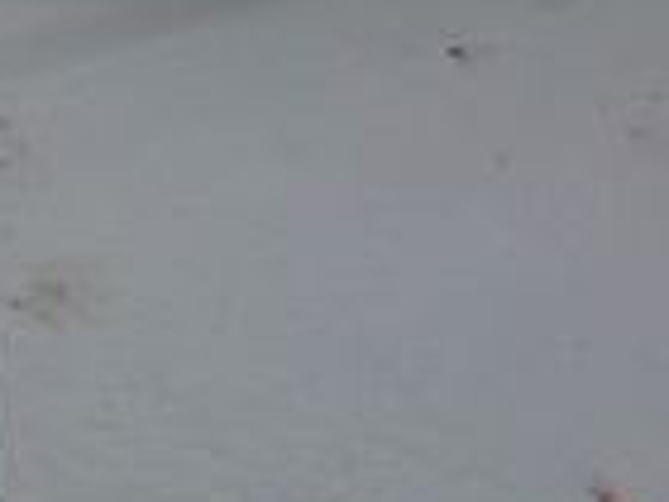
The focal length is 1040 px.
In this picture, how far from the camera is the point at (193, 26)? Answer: 27.1 centimetres
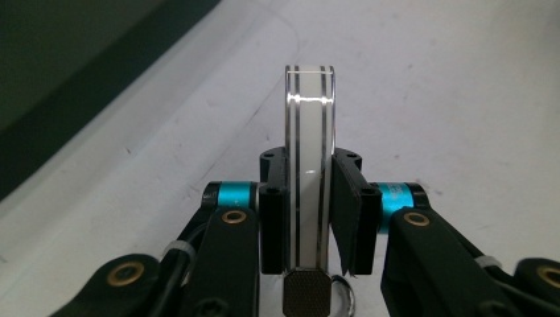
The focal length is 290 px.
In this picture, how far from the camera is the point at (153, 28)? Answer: 15.1 centimetres
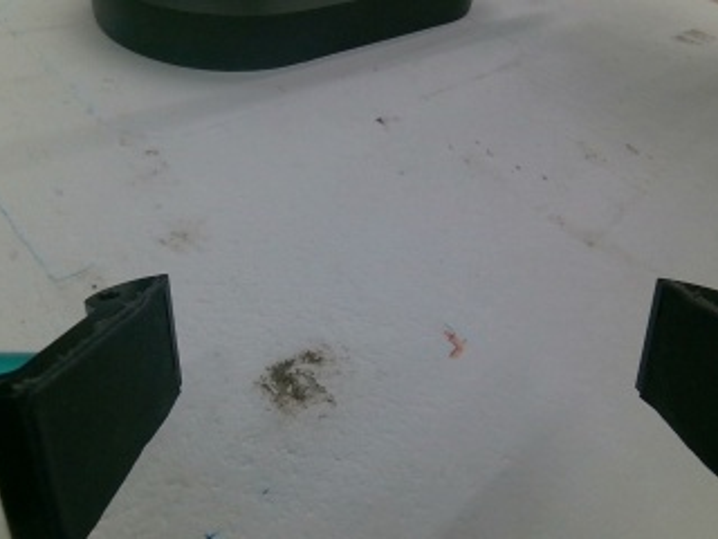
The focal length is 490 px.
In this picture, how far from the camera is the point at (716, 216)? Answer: 24.8 centimetres
